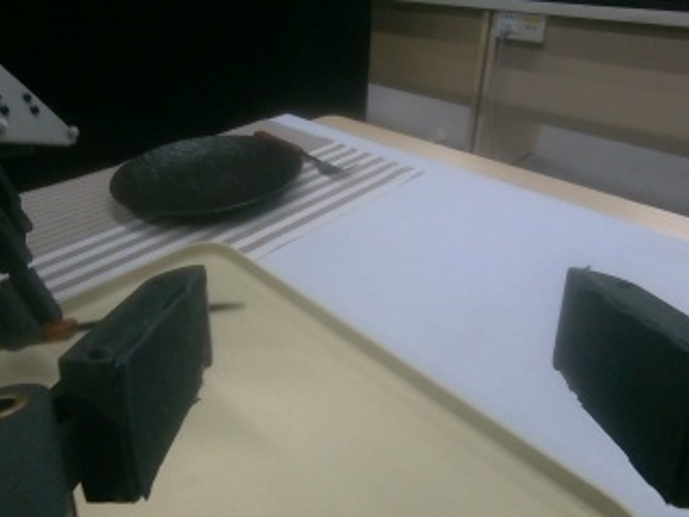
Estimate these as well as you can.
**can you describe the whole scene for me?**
two dark gripper jaws frame the view, with a cream tray below them holding a thin utensil with an orange-brown handle. further back, a dark plate and a fork sit on a striped placemat, next to a plain white surface. behind the table there's a black area on the left and light wooden panels with a power socket on the right.

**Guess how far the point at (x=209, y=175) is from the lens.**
54.7 centimetres

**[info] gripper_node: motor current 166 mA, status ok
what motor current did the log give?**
166 mA

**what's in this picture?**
a robot gripper's dark jaws are over a cream tray on a table, with a dark round plate and a fork on a striped placemat behind it.

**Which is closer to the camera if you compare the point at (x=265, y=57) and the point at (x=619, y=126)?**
The point at (x=265, y=57)

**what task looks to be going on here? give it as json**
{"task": "probably setting or clearing a table", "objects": ["dark plate", "fork", "utensil on the tray", "cream tray", "striped placemat"]}

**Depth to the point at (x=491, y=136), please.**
147.2 centimetres

